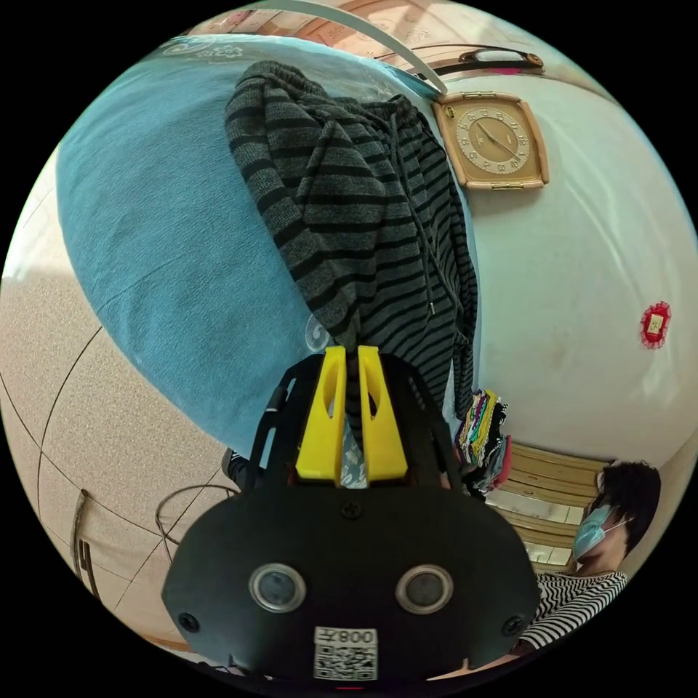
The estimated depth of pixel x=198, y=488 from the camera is 0.99 m.
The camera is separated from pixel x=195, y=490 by 0.98 m.
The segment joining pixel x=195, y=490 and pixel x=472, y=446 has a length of 2.18 m.
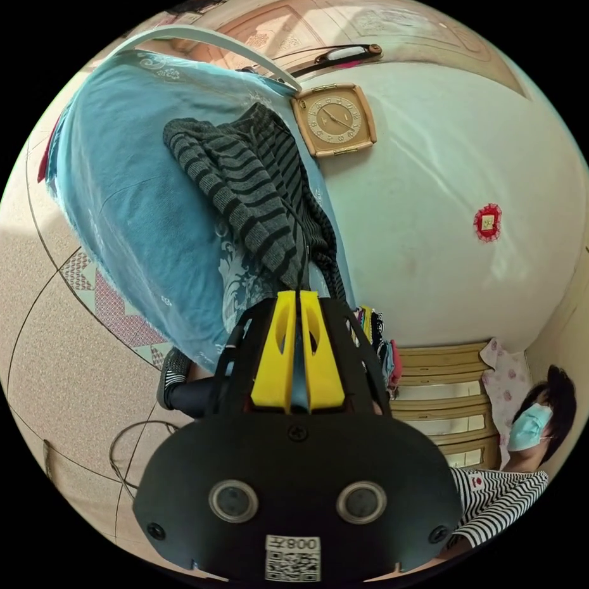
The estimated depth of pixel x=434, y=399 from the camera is 2.01 m.
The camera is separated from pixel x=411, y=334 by 2.48 m.
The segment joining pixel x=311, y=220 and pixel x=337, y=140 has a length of 0.81 m.
